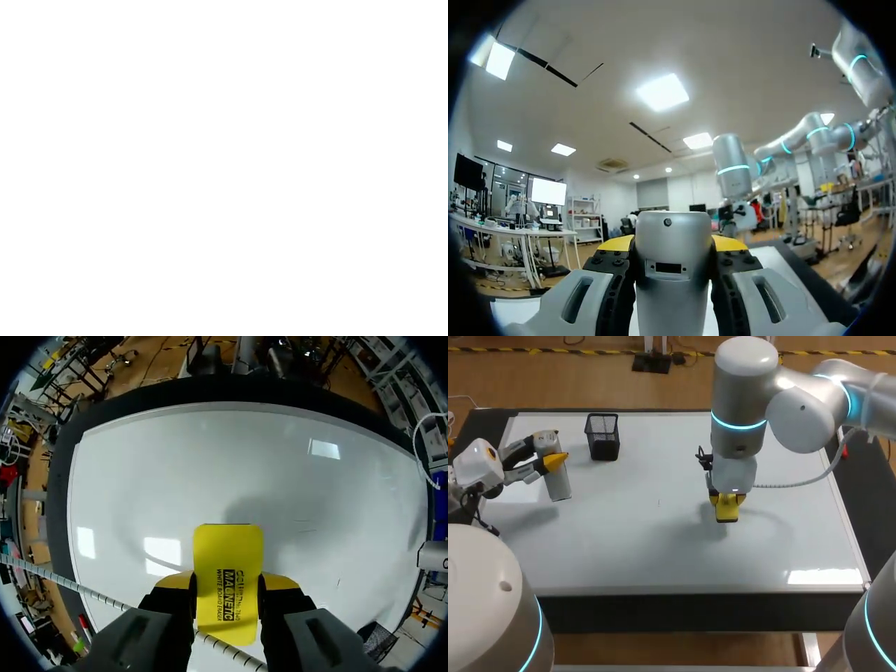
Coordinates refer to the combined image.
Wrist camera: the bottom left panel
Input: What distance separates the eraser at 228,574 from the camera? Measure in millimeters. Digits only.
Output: 95
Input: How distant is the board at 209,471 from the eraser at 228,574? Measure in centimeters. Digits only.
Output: 11
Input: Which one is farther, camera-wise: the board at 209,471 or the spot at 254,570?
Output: board at 209,471
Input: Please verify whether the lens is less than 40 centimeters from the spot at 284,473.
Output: yes
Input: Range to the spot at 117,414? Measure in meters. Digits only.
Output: 0.19
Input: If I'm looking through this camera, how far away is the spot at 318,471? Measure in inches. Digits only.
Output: 7
